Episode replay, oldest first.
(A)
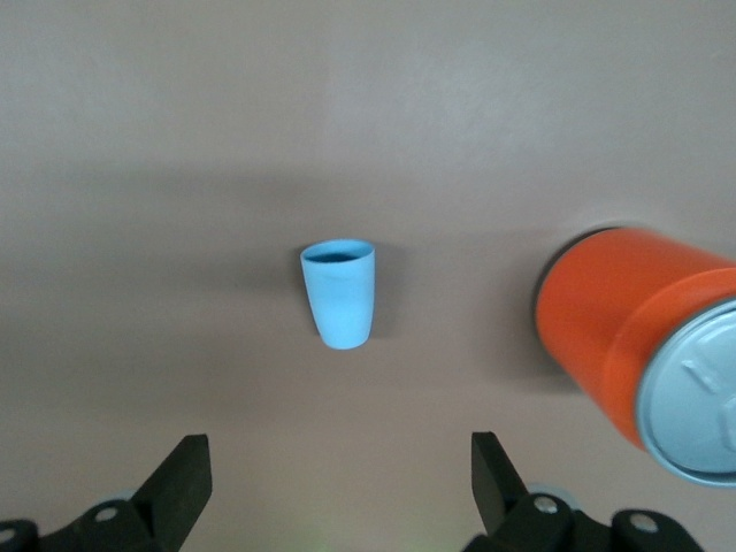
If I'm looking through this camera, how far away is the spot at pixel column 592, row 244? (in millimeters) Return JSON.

{"value_mm": 471}

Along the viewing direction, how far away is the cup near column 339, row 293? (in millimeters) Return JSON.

{"value_mm": 451}

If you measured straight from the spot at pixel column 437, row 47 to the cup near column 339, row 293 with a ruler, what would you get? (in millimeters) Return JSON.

{"value_mm": 259}

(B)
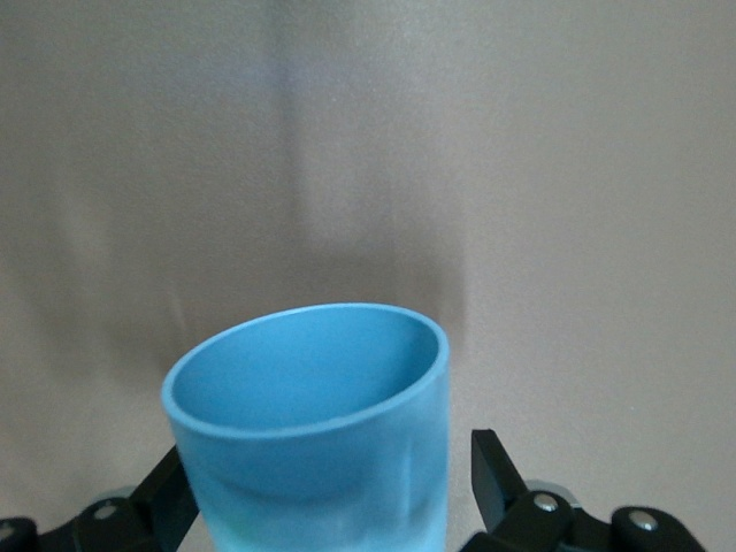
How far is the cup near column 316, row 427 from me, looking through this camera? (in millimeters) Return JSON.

{"value_mm": 98}

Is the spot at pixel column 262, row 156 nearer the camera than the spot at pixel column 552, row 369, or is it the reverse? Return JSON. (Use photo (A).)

{"value": "spot at pixel column 262, row 156"}

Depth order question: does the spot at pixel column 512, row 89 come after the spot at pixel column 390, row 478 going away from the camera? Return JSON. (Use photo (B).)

{"value": true}

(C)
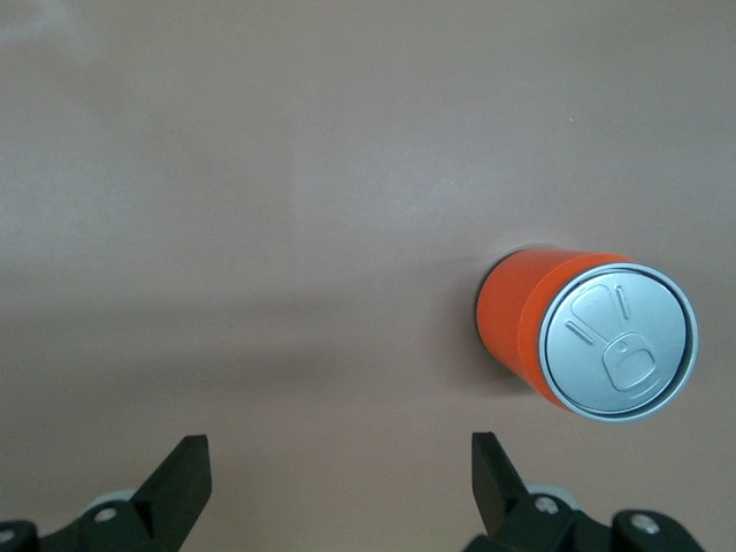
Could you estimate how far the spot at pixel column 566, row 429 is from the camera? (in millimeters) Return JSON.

{"value_mm": 665}

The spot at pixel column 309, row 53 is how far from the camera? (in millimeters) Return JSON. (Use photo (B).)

{"value_mm": 150}

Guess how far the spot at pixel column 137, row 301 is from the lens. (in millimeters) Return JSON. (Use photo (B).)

{"value_mm": 156}

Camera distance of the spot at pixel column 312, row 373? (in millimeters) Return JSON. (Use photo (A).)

{"value_mm": 548}

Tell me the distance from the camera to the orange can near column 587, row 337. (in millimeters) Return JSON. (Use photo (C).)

{"value_mm": 452}

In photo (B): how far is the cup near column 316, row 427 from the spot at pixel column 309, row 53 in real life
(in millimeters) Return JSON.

{"value_mm": 121}

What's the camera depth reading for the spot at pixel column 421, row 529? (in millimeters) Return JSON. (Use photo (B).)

{"value_mm": 141}

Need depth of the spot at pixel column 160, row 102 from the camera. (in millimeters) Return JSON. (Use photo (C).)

{"value_mm": 590}

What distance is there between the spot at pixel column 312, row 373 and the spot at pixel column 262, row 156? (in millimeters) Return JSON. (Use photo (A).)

{"value_mm": 261}

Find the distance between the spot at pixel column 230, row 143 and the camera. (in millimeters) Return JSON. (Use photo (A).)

{"value_mm": 460}

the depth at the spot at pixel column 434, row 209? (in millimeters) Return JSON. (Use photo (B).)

{"value_mm": 164}

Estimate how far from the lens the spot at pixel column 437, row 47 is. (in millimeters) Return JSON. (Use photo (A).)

{"value_mm": 429}

